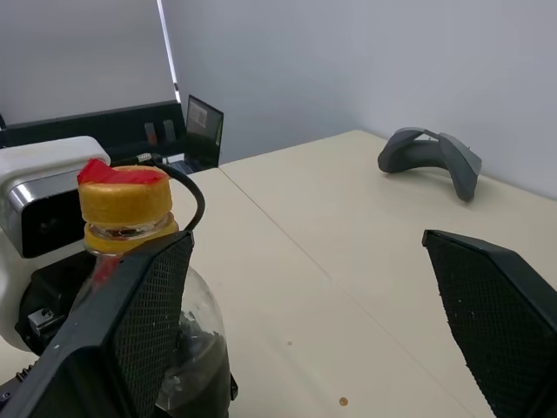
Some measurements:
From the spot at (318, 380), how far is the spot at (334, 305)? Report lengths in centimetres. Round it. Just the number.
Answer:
9
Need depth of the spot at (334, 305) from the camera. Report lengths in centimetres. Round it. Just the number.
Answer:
37
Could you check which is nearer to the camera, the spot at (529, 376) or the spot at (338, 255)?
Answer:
spot at (529, 376)
